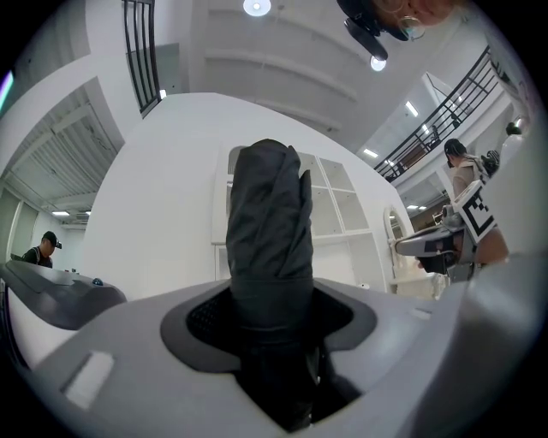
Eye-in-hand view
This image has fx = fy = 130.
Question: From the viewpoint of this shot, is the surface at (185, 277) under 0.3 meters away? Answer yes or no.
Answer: no

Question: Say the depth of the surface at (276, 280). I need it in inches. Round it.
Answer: 3 inches or so.

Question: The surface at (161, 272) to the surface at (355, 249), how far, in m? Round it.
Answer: About 1.34 meters.

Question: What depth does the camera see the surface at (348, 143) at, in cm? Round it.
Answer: About 467 centimeters.

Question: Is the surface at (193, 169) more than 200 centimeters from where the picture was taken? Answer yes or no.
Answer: no

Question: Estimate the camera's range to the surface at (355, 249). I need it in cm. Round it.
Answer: Approximately 90 centimeters.

